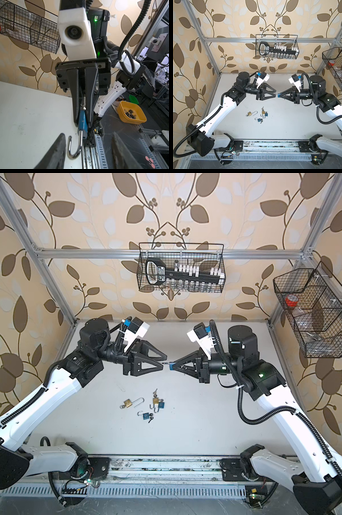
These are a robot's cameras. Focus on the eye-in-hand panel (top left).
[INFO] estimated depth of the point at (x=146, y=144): 25.6 in
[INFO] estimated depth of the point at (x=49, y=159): 2.5 in
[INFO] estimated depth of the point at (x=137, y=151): 22.7 in
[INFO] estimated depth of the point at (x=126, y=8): 21.6 in
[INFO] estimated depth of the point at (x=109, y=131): 24.4 in
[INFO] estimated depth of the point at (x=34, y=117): 20.5 in
